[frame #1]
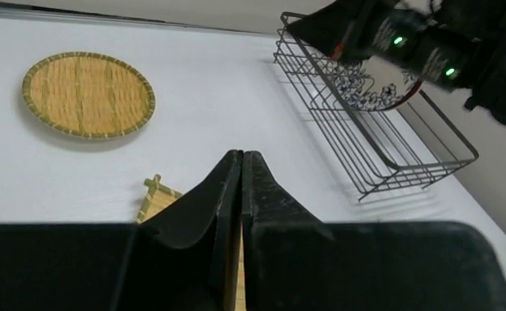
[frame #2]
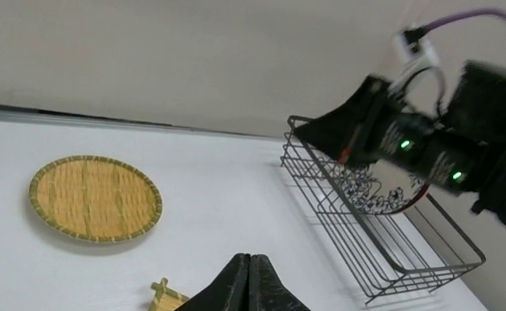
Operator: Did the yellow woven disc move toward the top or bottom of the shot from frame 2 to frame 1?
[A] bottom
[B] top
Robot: B
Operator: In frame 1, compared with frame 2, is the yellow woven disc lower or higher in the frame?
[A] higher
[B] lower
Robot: A
